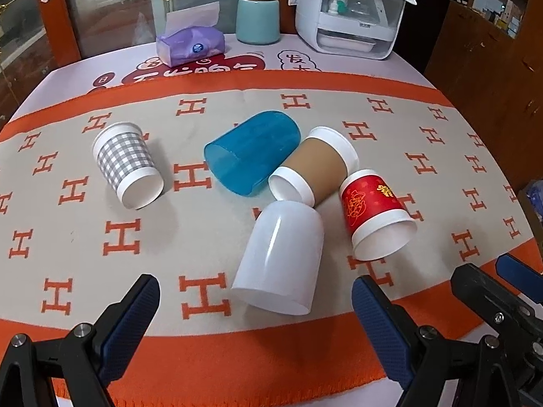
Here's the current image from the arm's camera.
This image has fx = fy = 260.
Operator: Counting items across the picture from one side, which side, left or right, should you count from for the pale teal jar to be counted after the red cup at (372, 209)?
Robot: right
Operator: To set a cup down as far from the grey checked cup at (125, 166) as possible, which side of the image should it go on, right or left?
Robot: right
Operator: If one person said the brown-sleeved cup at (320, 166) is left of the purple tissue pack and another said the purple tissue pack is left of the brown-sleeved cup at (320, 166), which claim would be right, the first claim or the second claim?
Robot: the second claim
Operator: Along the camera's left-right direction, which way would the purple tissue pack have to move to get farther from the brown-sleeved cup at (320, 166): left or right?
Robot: left
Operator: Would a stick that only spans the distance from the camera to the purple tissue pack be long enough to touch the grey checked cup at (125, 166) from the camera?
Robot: yes
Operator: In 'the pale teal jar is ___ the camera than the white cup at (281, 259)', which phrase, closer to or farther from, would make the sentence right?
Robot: farther from
